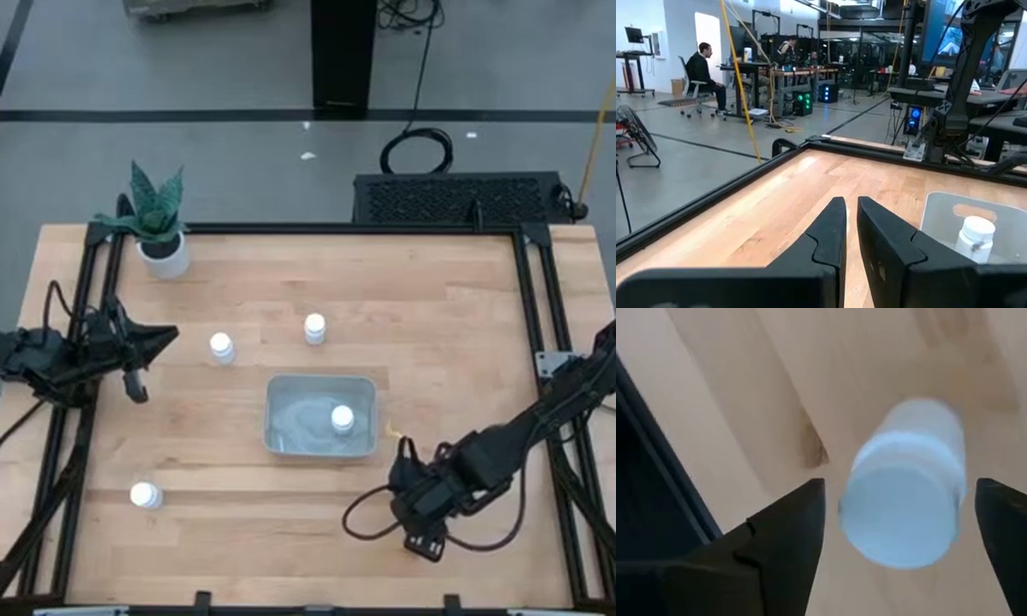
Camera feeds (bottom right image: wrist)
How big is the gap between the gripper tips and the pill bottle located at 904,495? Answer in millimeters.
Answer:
13
